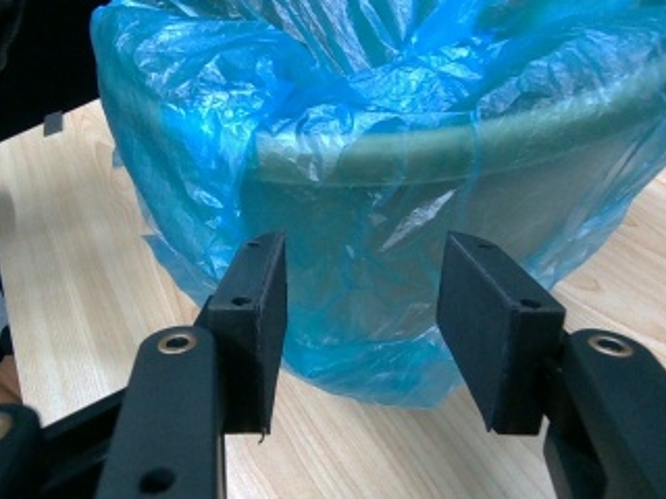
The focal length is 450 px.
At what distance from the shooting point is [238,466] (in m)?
0.250

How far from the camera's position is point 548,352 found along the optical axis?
7.6cm

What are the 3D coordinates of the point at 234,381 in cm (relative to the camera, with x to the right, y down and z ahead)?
(-1.6, 2.2, 7.4)

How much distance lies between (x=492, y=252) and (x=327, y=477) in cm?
19.5

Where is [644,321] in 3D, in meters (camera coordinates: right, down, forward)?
(0.187, 0.043, 0.276)

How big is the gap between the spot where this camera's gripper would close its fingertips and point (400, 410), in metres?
0.174

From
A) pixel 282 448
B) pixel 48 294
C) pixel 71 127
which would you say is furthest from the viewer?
pixel 71 127

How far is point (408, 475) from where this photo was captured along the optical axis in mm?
238

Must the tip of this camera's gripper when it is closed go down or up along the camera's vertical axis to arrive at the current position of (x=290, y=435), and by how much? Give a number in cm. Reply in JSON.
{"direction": "down", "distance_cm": 10.1}

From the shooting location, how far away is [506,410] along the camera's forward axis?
79 mm

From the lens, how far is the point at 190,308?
326 millimetres

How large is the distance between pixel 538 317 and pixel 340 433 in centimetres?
20.7

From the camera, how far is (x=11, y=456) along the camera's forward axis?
0.158 feet

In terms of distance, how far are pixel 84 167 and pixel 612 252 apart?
47.8cm

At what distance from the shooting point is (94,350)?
1.028 ft

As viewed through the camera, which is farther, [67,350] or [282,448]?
[67,350]

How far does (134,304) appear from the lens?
335 mm

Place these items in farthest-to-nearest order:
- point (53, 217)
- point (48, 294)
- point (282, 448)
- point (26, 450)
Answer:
point (53, 217) > point (48, 294) > point (282, 448) > point (26, 450)

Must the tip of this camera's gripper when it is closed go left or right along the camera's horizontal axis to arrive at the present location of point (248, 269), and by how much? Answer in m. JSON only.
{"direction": "left", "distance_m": 0.021}

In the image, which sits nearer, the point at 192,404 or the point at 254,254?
the point at 192,404

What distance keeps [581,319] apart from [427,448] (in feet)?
0.413

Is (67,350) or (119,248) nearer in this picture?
(67,350)

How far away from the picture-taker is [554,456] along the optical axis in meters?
0.070

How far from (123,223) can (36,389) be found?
6.05 inches

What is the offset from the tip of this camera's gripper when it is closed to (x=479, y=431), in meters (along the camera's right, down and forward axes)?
(0.074, 0.093, 0.135)

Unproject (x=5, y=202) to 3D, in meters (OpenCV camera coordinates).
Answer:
(-0.328, -0.047, 0.440)

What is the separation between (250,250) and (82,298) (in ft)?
1.021
